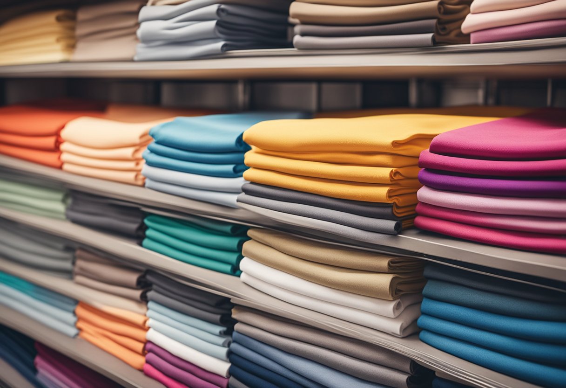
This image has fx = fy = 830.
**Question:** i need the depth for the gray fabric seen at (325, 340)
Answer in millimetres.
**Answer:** About 1290 mm

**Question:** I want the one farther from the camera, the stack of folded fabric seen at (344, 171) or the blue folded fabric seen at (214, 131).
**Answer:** The blue folded fabric

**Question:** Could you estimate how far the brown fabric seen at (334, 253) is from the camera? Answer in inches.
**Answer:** About 49.5 in

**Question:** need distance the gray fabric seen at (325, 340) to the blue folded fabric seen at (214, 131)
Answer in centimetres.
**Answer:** About 41.3 cm

